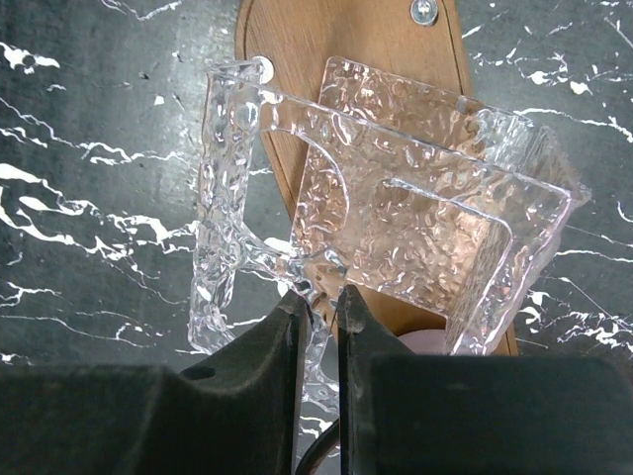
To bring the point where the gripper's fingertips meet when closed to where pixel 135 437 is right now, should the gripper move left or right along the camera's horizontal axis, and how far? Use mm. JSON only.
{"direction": "left", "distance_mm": 16}

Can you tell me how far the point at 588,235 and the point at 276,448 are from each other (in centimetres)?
23.7

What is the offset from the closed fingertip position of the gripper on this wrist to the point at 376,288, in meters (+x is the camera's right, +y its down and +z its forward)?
(0.030, 0.008, 0.075)

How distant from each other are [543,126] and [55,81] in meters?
0.26

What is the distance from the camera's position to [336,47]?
0.19 metres

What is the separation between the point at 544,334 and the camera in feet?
0.88

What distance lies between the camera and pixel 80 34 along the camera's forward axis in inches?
8.71

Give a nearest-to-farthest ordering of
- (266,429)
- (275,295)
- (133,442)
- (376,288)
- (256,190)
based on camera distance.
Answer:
(133,442) < (266,429) < (376,288) < (256,190) < (275,295)

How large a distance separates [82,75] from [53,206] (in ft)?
0.26

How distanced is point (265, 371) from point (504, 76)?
20.5cm

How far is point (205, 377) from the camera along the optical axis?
2.83 inches

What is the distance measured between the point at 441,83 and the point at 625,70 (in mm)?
103

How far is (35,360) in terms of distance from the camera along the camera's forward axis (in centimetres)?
30.1

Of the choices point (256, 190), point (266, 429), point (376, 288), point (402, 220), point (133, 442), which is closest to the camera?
point (133, 442)

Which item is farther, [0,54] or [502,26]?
[0,54]

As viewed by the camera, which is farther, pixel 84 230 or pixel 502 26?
pixel 84 230

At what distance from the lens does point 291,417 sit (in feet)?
0.34

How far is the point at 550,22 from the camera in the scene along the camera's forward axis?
20.3 centimetres

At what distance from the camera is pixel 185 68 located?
0.22m

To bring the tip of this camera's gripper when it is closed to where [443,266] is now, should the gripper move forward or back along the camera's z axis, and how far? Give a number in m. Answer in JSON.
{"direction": "forward", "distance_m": 0.058}

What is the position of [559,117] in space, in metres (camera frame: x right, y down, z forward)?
(0.129, -0.064, 0.219)

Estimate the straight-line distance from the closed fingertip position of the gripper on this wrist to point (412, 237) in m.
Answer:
0.07

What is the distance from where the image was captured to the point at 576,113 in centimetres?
21.7

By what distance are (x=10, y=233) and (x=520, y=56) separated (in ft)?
1.00

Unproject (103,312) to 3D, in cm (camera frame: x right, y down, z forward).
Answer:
(-13.6, 4.8, 28.3)

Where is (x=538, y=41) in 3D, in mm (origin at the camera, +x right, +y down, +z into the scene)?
(111, -98, 206)

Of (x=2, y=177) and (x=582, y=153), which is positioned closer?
(x=582, y=153)
